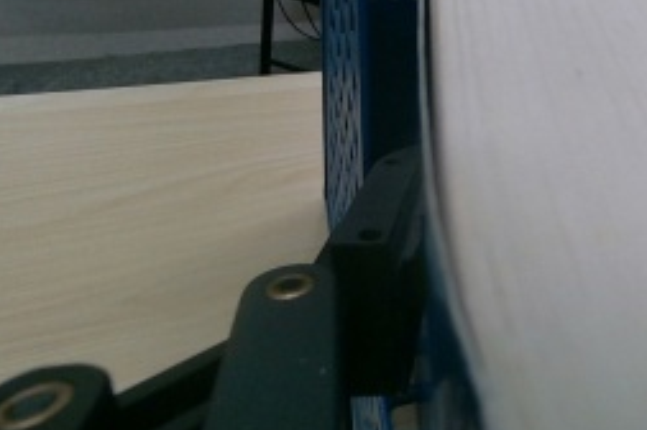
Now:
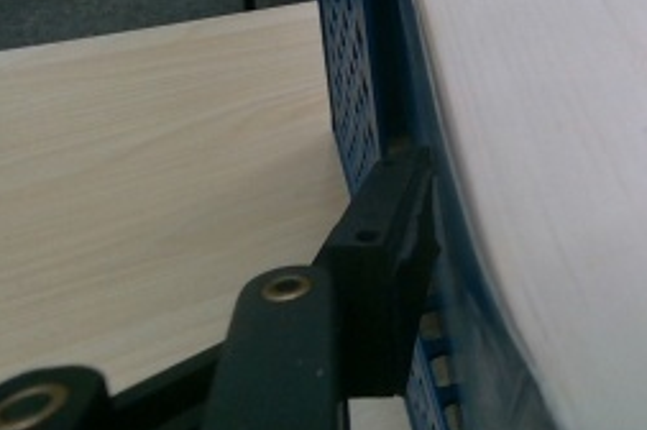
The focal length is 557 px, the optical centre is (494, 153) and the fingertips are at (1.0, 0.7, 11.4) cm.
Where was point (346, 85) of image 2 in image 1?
[340, 144]
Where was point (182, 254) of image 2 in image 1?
[144, 317]
